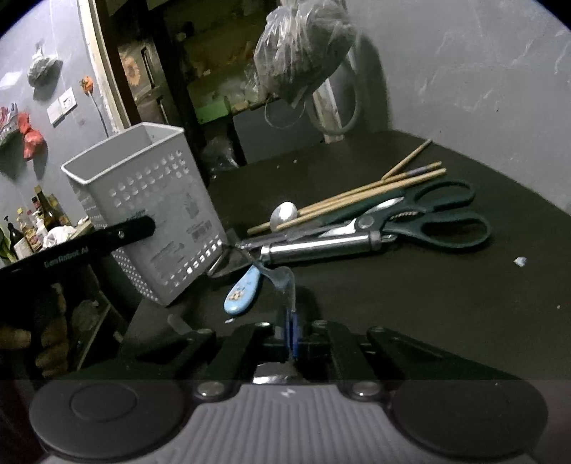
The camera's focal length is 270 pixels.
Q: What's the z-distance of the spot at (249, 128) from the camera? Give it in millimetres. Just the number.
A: 1130
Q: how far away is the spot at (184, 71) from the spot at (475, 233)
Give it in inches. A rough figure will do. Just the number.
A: 88
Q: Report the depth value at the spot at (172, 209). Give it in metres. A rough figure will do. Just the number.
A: 0.23
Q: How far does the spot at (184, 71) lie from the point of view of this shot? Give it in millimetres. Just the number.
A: 1637
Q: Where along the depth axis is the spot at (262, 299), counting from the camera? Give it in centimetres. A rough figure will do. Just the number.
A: 21
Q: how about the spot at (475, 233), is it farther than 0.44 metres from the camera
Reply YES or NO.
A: NO
